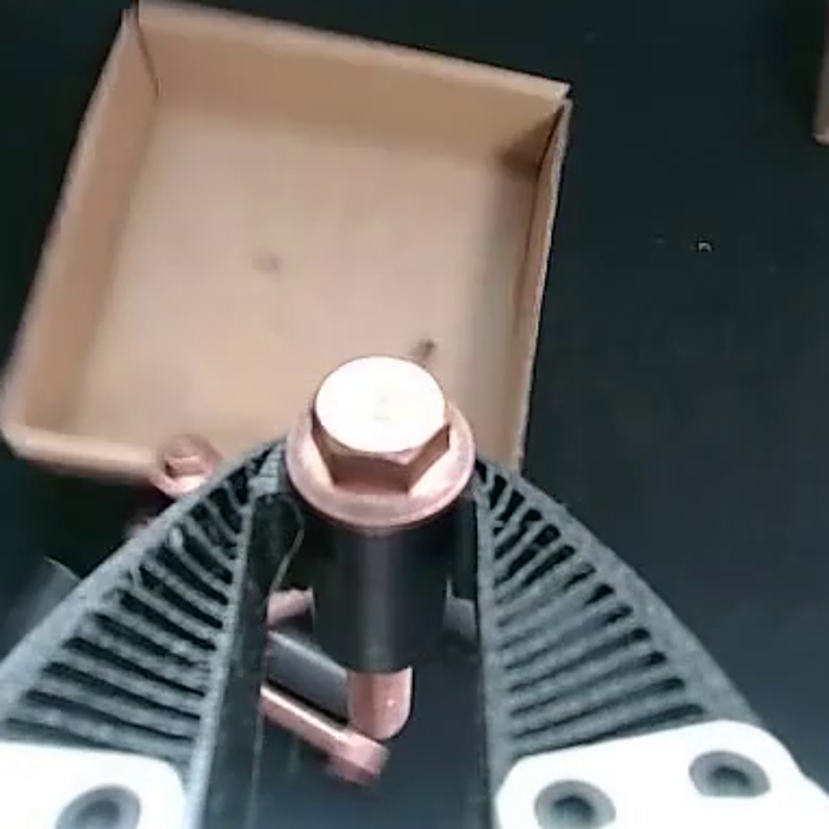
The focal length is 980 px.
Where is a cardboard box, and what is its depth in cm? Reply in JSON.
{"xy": [294, 202], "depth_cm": 37.3}
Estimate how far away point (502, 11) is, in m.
0.411
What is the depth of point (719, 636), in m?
0.326
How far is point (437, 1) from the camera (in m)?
0.411
